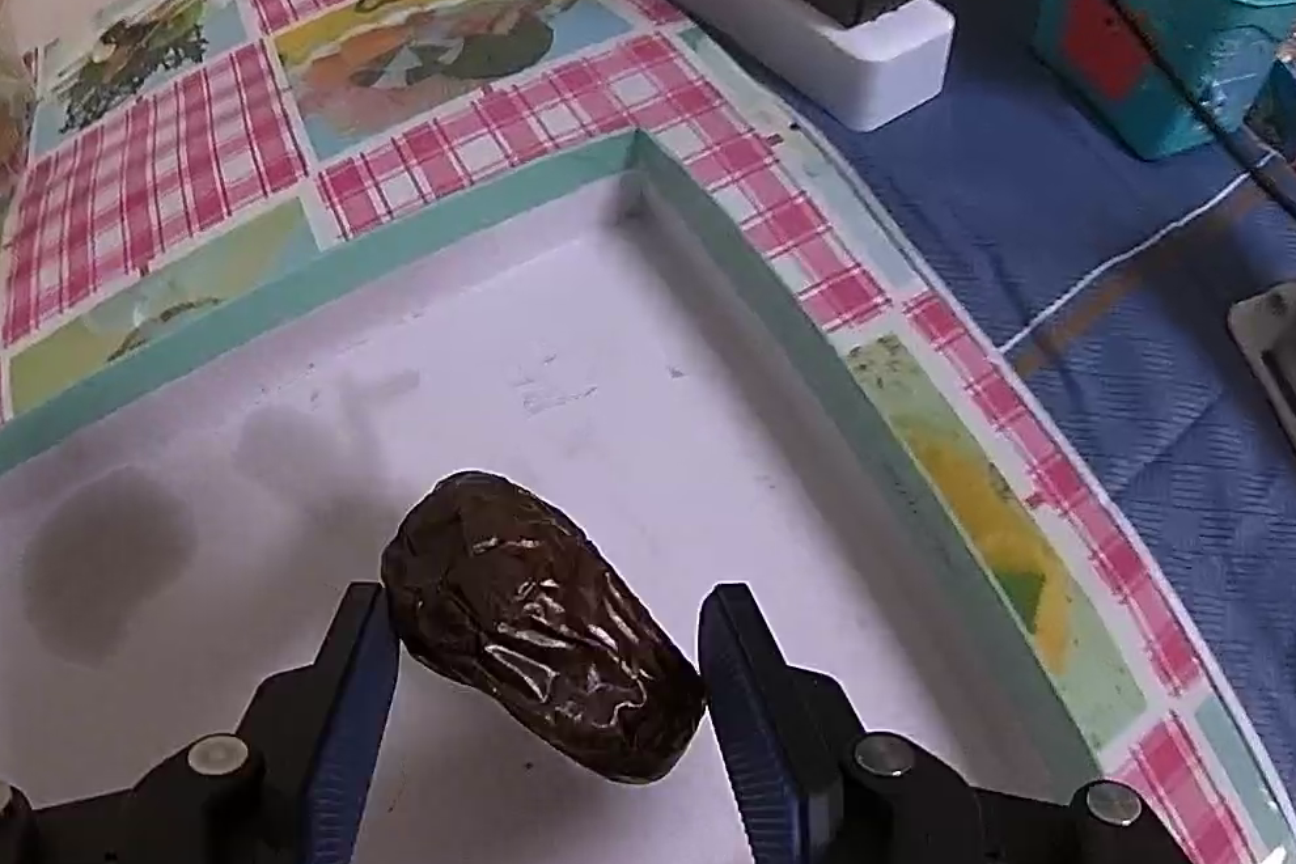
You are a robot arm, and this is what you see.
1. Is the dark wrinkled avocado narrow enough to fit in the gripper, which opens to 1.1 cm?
nope
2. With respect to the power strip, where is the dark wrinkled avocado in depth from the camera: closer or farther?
closer
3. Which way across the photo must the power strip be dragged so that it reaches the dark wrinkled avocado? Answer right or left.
left
